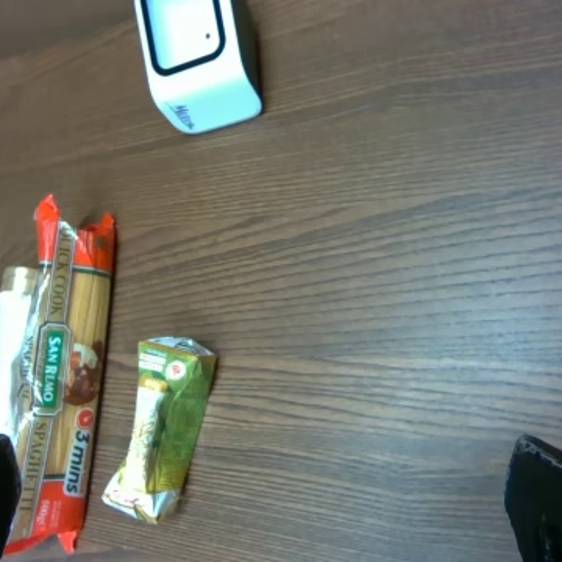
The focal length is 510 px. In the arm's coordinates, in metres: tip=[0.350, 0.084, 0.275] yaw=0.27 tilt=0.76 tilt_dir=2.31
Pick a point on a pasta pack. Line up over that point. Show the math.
Pasta pack: pixel (53, 298)
Where the gripper would land: (422, 419)
Gap right in the picture: about -0.300 m
Gap up in the picture: about 0.097 m
Picture right, in the arm's axes = (cos(yaw), sin(yaw)) = (cos(0.27), sin(0.27)) = (0.964, 0.267)
Picture up, in the arm's axes = (-sin(yaw), cos(yaw)) = (-0.267, 0.964)
Move = gap right * picture right + gap up * picture up = -0.300 * (0.964, 0.267) + 0.097 * (-0.267, 0.964) = (-0.315, 0.013) m
Goal = tip + move = (0.350, 0.084) + (-0.315, 0.013) = (0.035, 0.097) m
Length of the move = sqrt((-0.315)^2 + 0.013^2) = 0.315 m
Lined up before the move (within 0.02 m)? 0.315 >= 0.02, so no
